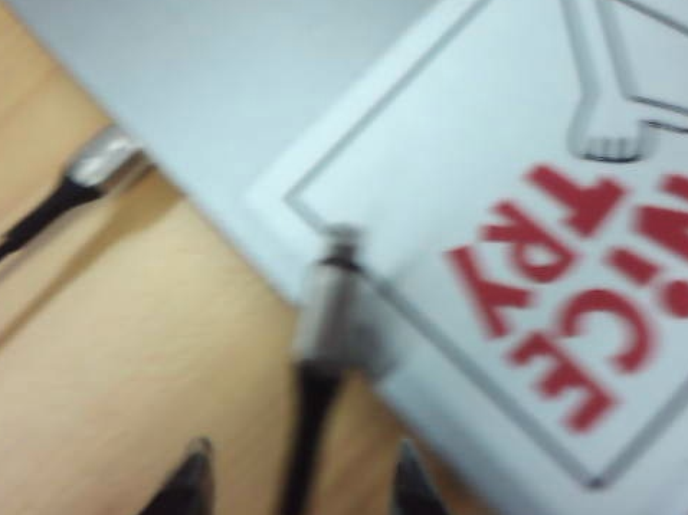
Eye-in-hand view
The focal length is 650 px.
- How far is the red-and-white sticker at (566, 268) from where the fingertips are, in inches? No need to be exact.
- approx. 2 inches
